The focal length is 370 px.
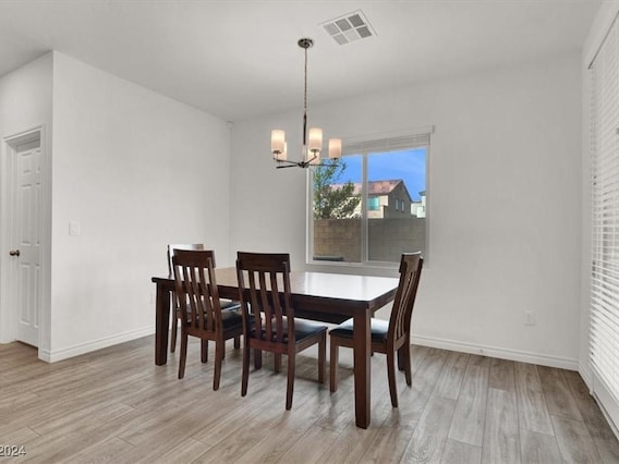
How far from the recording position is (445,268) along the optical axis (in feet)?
11.6

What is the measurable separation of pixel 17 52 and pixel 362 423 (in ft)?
13.1

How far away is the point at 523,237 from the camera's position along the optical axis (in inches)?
125

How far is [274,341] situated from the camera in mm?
2381

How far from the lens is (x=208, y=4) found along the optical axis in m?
2.46

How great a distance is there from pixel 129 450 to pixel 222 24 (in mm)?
2772

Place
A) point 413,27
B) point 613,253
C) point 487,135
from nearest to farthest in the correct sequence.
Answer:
point 613,253, point 413,27, point 487,135

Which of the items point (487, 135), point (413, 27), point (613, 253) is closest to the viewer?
point (613, 253)

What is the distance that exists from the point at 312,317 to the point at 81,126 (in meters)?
2.71

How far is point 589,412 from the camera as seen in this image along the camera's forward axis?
2244 millimetres

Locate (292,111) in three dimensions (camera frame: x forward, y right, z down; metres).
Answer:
(4.48, -0.21, -1.47)

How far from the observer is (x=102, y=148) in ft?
11.6

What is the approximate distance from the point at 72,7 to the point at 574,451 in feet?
13.3

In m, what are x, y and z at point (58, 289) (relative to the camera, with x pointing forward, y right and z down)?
(3.18, -2.17, 0.49)

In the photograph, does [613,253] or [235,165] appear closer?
[613,253]

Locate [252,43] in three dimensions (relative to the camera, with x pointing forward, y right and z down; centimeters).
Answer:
(295, -46, -152)

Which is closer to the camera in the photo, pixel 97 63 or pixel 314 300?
pixel 314 300

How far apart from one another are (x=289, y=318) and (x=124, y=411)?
116cm

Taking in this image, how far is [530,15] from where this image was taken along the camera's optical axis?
2.52 m

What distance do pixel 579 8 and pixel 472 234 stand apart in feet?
5.99

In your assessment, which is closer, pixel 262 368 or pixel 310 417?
pixel 310 417

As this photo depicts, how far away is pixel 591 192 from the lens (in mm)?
2609

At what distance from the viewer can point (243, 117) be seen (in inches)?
189
